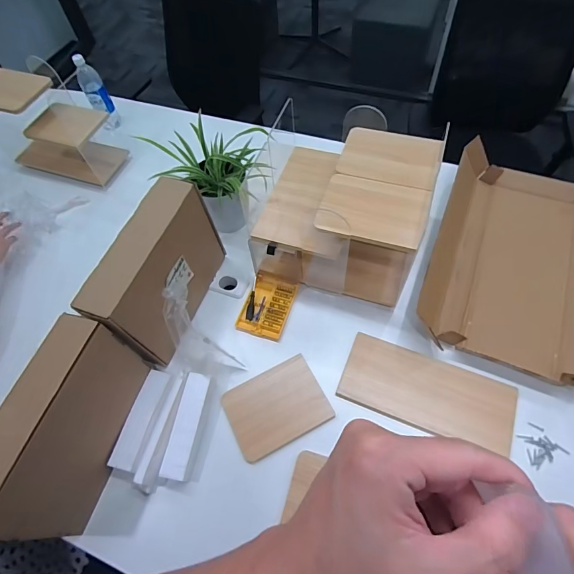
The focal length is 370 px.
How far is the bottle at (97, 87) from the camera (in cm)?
121.3
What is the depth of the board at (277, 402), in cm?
79.8
